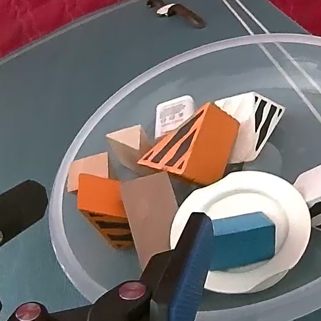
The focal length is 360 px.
(1) How far back from the blue block at x=243, y=238 is the spot at pixel x=177, y=177 along the optical axis, in mm? Digits only.
Solution: 54
(2) How far does the spot at pixel x=50, y=106 lie from the point of view of this shot, in mm? Digits only.
Solution: 403
(3) In three-dimensional space, how far apart are the white disc at x=251, y=194 and the blue block at x=243, y=238, in mm? Digits only.
Solution: 40
(4) I want to know how far the orange striped wedge at x=196, y=145 is from the camera. (Unit: mm) Digits only.
Solution: 186
(5) From the viewpoint of this shot, is the white disc at x=251, y=194 under 200 millimeters away?
Solution: Yes
(6) I want to know how far the orange striped wedge at x=196, y=145 is from the spot at pixel x=177, y=177. (Unit: mm) Digits only.
Solution: 21
(7) So how far away from us is the spot at pixel x=320, y=250 in this picture, in mm? Digits only.
Solution: 159
(8) From the camera's point of view, is the spot at pixel x=306, y=163 more than 100 millimeters away?
Solution: Yes
